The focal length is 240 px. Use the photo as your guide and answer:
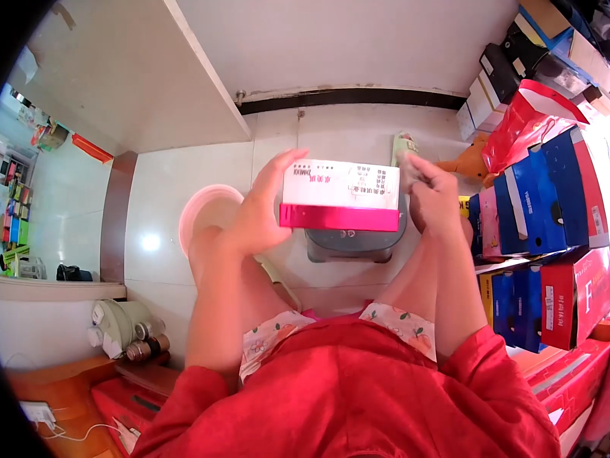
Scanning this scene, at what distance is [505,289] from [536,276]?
14.1 cm

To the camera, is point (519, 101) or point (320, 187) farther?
point (519, 101)

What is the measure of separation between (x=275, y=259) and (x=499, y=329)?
797mm

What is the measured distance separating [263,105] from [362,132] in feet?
1.51

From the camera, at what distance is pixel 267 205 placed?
0.28m

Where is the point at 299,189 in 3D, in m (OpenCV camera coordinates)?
(-0.008, -0.051, 0.306)

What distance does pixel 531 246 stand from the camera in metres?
0.32

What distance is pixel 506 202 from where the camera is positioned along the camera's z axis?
15.66 inches

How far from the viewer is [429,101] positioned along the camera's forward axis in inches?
34.95

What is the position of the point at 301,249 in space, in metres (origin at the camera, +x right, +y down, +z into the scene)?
(-0.013, 0.076, 0.867)

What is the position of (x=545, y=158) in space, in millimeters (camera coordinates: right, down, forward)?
(438, -134, 242)

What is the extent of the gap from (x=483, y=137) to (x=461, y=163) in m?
0.17

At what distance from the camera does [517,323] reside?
0.36 meters

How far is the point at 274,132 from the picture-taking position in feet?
3.27

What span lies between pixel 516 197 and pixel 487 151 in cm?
35.1

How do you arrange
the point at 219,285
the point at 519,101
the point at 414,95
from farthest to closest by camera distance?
the point at 414,95
the point at 519,101
the point at 219,285

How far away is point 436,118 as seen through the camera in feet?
3.03

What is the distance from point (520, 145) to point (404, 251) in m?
0.56

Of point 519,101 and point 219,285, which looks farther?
point 519,101

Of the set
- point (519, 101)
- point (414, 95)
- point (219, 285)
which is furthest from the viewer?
point (414, 95)

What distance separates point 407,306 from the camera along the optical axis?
434 mm

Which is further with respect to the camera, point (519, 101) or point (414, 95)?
point (414, 95)

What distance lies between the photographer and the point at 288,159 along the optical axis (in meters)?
0.27
